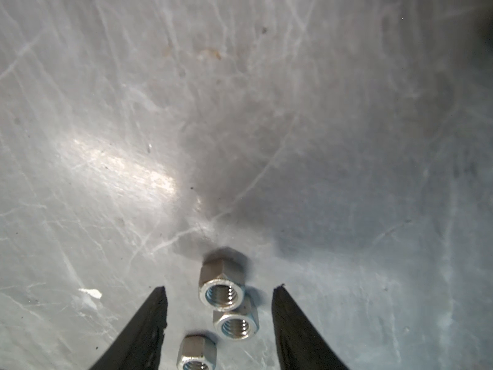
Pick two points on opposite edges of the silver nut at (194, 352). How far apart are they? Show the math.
Real size ≈ 2.5 cm
Endpoints: (178, 352), (216, 352)
Apparent size = 216 − 178 = 38 px
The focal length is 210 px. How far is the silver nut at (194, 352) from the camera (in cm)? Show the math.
Distance = focal length × real size ÷ apparent size = 210 × 2.5 ÷ 38 = 13.8 cm
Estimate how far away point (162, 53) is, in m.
0.076
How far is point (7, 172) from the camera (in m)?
0.096
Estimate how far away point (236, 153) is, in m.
0.090
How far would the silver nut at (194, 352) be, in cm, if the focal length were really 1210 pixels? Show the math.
Distance = focal length × real size ÷ apparent size = 1210 × 2.5 ÷ 38 = 79.6 cm
